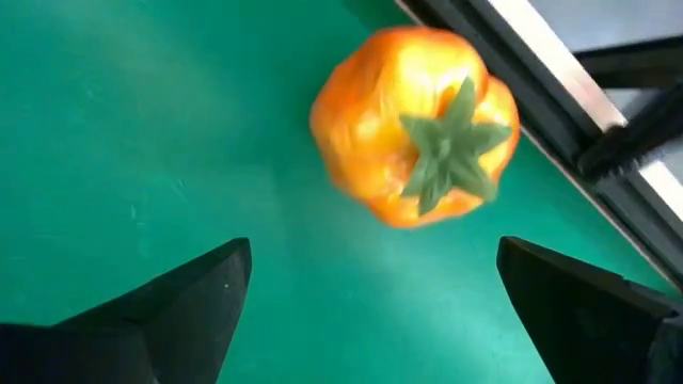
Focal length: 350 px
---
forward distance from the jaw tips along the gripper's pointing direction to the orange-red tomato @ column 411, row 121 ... 0.022m
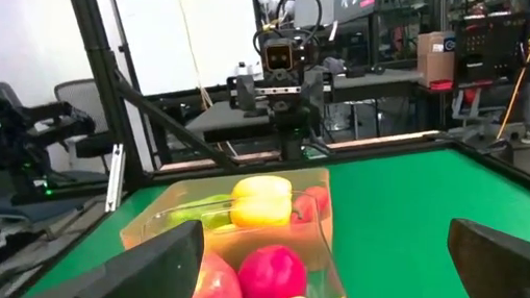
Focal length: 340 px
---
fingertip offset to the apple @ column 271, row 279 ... left: 0.038m, down: 0.141m and forward: 0.160m
